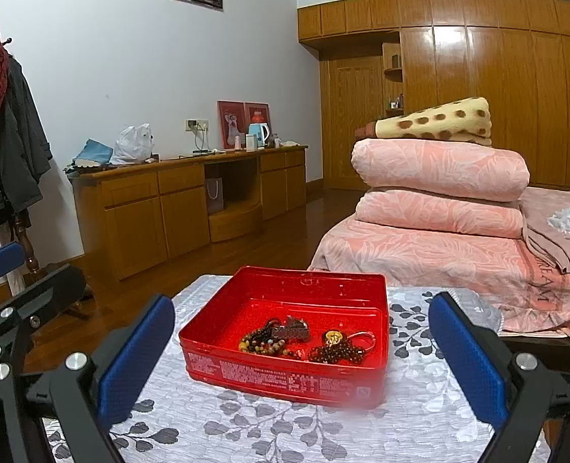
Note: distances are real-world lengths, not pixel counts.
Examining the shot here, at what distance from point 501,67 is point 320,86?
8.066ft

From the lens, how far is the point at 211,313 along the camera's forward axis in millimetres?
433

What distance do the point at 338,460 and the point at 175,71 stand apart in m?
2.578

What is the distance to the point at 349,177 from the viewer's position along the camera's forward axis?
4.135m

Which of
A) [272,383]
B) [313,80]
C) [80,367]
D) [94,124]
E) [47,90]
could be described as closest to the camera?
[80,367]

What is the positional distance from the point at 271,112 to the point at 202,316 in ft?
10.360

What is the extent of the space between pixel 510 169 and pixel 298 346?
878 millimetres

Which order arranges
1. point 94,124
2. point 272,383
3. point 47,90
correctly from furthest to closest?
1. point 94,124
2. point 47,90
3. point 272,383

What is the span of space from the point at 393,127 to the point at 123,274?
155.7cm

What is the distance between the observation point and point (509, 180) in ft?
2.663

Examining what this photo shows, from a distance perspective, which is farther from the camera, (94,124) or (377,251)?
(94,124)

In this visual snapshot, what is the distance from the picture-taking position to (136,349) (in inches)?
3.35

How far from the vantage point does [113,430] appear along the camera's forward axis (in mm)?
262

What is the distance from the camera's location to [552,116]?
7.113 ft

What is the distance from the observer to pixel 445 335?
9.8 cm

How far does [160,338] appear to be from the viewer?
101 millimetres

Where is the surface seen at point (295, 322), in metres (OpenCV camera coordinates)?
(0.015, 0.137, 0.456)

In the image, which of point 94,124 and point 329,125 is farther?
point 329,125

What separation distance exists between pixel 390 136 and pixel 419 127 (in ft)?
0.376

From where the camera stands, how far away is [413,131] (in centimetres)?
100.4

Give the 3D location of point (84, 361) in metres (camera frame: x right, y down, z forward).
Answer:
(-0.056, 0.037, 0.069)

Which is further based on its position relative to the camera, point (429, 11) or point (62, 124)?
point (429, 11)

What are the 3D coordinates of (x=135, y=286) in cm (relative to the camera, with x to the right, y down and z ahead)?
(-85.9, 32.7, 164.9)
